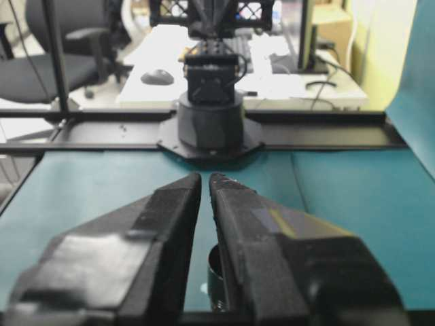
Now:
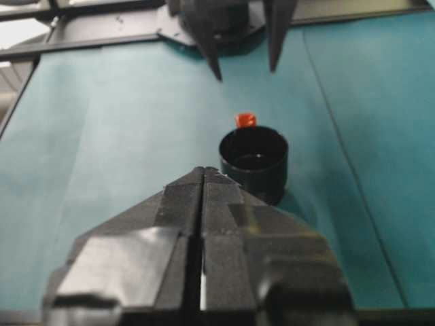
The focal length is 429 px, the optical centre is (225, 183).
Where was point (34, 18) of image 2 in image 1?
[43, 118]
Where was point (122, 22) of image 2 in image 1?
[125, 130]
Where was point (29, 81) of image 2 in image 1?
[30, 174]
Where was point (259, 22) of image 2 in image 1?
[253, 144]
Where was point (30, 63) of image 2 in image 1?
[32, 158]
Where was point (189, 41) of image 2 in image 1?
[186, 154]
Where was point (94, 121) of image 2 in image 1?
[88, 219]
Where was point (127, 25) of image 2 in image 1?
[130, 134]
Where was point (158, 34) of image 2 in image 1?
[157, 145]
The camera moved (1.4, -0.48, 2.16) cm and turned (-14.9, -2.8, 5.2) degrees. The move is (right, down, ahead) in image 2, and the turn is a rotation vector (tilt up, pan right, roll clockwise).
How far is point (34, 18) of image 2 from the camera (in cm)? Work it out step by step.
Same point in image 1: (43, 118)
Lens distortion: small
With the camera's turn undone = (43, 118) rotated by (14.9, 2.8, -5.2) degrees = (45, 17)
Disparity in x = 45 - 34 = 11 px
Pixels from centre = 45 - 225 = -180 px
Depth = (focal length × move right - pixels from centre × move ahead) / disparity = (429 × 1.4 - (-180) × 2.16) / 11 = (600.6 - (-388.8)) / 11 = 989.4 / 11 = 89.9 cm
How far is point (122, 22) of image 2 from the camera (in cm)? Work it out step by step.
Same point in image 1: (125, 130)
Lens distortion: small
With the camera's turn undone = (125, 130) rotated by (14.9, 2.8, -5.2) degrees = (131, 21)
Disparity in x = 131 - 122 = 9 px, too small to triangulate
Depth by eye ≈ 83.4 cm
